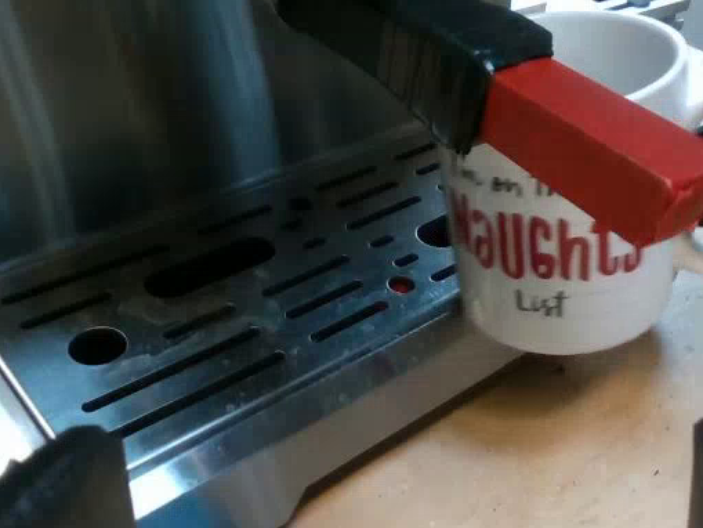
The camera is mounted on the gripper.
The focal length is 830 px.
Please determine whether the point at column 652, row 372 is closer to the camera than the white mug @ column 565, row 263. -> No.
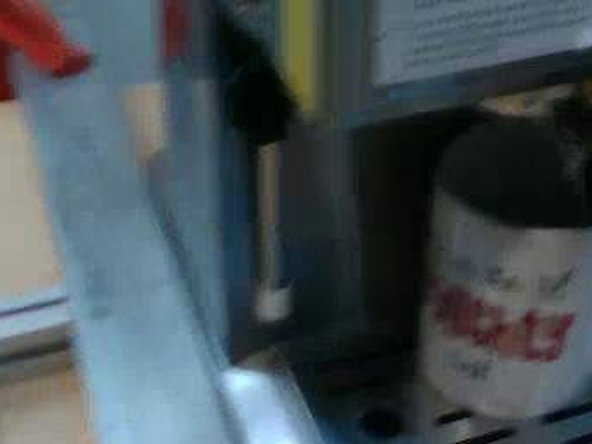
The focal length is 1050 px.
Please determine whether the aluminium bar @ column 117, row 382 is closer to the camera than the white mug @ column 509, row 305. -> No.
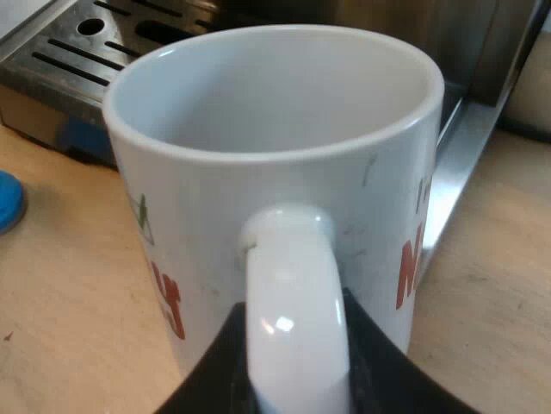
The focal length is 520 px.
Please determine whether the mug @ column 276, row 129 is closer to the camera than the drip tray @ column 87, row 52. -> Yes.
